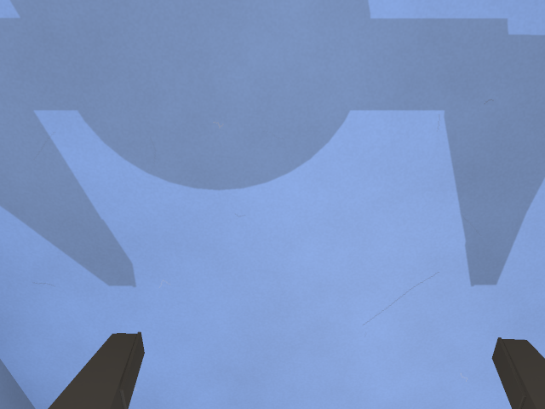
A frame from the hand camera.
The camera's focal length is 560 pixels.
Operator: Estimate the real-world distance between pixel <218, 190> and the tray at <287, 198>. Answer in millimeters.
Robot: 19
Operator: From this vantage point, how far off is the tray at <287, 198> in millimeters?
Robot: 153
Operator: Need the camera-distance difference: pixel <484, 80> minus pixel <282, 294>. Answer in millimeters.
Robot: -33
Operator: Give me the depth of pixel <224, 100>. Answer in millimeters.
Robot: 140
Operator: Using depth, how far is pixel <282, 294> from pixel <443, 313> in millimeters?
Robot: 50
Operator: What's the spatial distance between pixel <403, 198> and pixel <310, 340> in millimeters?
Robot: 57
